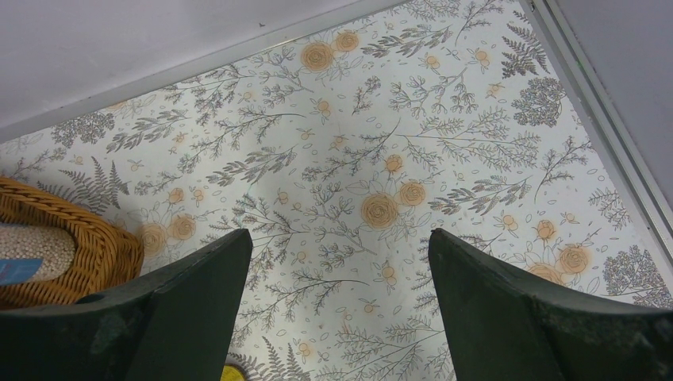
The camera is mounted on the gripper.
How do the spot at (405, 279) and the spot at (56, 175) compare, which is closer to the camera? The spot at (405, 279)
Taking 200 millimeters as the threshold, is the spot at (520, 198) beyond it from the camera? Reply YES or NO. YES
Where along the depth axis is the spot at (612, 171), counting from the camera? Use millimetres. About 371 millimeters
How far is the spot at (612, 171) located from the spot at (178, 245)? Use millimetres. About 486 millimeters
